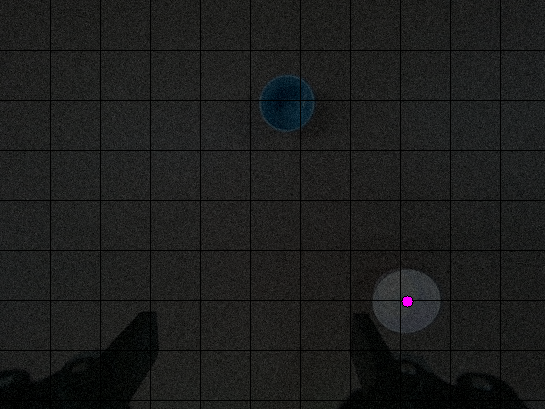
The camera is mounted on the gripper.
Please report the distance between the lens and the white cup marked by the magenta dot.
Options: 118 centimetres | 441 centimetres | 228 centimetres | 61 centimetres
61 centimetres
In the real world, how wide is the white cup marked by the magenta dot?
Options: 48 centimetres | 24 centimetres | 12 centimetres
12 centimetres
